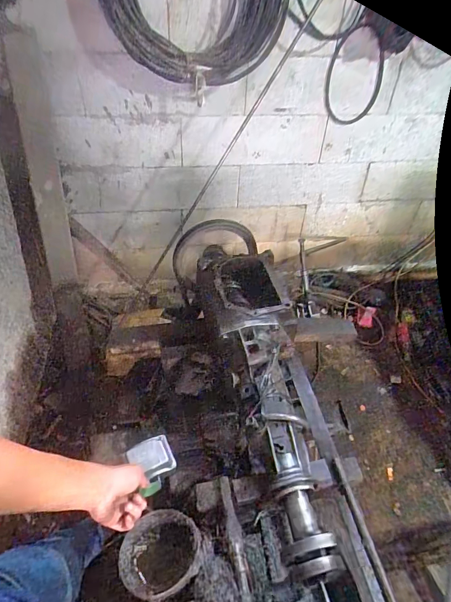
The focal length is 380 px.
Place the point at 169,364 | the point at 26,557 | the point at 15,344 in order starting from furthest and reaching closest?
1. the point at 15,344
2. the point at 169,364
3. the point at 26,557

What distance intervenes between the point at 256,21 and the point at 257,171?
0.525 metres

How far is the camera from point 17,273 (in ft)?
4.473

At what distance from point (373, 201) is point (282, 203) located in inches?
17.52

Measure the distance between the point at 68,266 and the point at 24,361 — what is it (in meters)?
0.509

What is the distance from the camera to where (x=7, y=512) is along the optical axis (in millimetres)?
411

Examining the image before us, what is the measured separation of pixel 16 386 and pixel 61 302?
547mm

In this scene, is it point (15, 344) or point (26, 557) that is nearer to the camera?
point (26, 557)

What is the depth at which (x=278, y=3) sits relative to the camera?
111.7 centimetres

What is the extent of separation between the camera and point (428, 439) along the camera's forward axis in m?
1.412

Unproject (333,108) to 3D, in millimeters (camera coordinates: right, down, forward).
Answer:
(417, -741, 1447)

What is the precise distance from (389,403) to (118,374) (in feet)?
3.659

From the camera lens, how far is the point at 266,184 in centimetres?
159.9

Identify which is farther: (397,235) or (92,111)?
(397,235)

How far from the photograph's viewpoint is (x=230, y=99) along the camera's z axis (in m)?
1.278

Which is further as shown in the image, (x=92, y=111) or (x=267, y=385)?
(x=92, y=111)

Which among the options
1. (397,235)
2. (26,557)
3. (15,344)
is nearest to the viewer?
(26,557)

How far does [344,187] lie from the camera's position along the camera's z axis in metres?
1.677

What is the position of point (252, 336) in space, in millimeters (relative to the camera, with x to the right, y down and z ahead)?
(53, 70, 748)

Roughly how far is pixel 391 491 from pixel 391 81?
1480 mm

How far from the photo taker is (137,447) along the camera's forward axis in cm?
70.7

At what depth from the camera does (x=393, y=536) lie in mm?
1199

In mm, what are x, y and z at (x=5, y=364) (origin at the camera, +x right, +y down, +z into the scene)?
(-724, 210, 1236)
